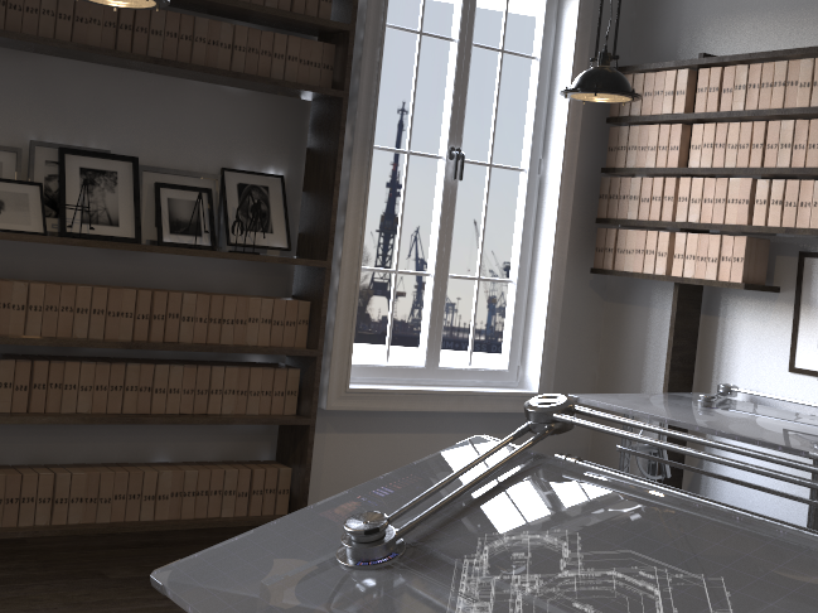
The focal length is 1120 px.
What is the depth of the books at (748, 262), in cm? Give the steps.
Edge pixels: (752, 236), (747, 283)
Physical size ≈ 22.8 cm
Size in the image = √((752 - 747)² + (283 - 236)²) = 47 px
Distance = focal length × physical size / size in the image = 1120 × 22.8 / 47 = 543.3 cm
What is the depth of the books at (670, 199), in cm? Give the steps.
Edge pixels: (671, 176), (666, 221)
Physical size ≈ 23.1 cm
Size in the image = √((671 - 666)² + (221 - 176)²) = 45 px
Distance = focal length × physical size / size in the image = 1120 × 23.1 / 45 = 574.9 cm
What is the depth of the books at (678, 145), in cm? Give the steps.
Edge pixels: (681, 123), (676, 167)
Physical size ≈ 22.7 cm
Size in the image = √((681 - 676)² + (167 - 123)²) = 44 px
Distance = focal length × physical size / size in the image = 1120 × 22.7 / 44 = 577.8 cm
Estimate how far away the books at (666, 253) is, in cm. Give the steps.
Edge pixels: (667, 231), (662, 275)
Physical size ≈ 22.8 cm
Size in the image = √((667 - 662)² + (275 - 231)²) = 44 px
Distance = focal length × physical size / size in the image = 1120 × 22.8 / 44 = 580.4 cm
